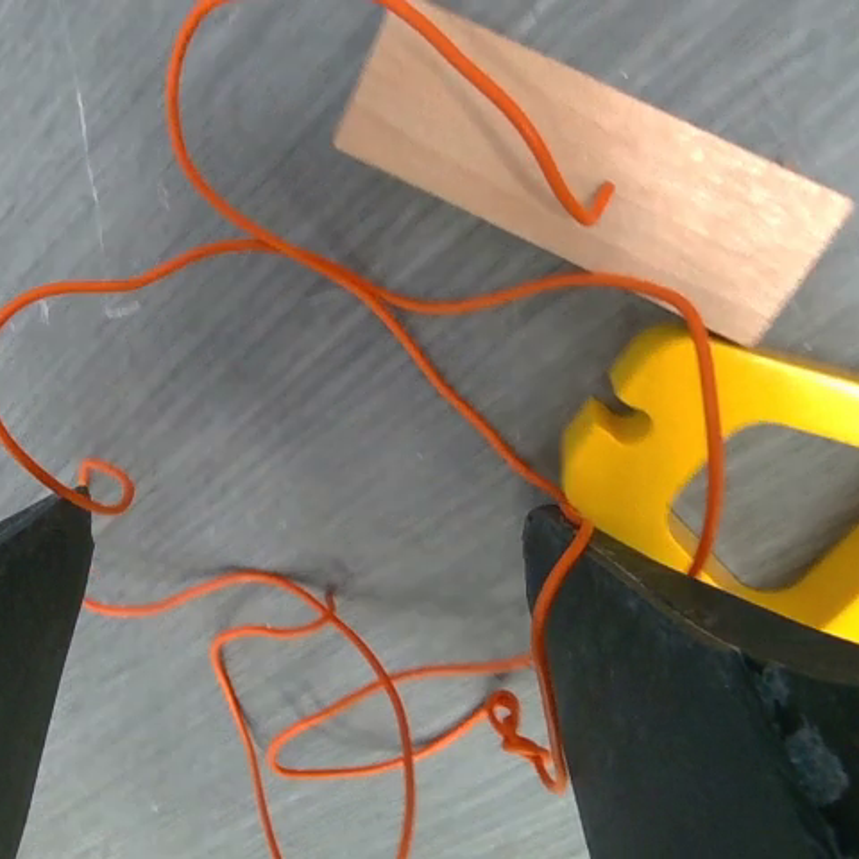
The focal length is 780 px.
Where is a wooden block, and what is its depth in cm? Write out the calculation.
Position in the image: (718, 224)
Edges: (365, 70), (804, 275)
Size in the image = sqrt((804 - 365)^2 + (275 - 70)^2) = 485 px
Physical size: about 7.4 cm
Distance = focal length * physical size / size in the image = 780 * 7.4 / 485 = 11.9 cm
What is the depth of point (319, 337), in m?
0.154
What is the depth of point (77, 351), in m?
0.170
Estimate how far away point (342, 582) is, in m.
0.172
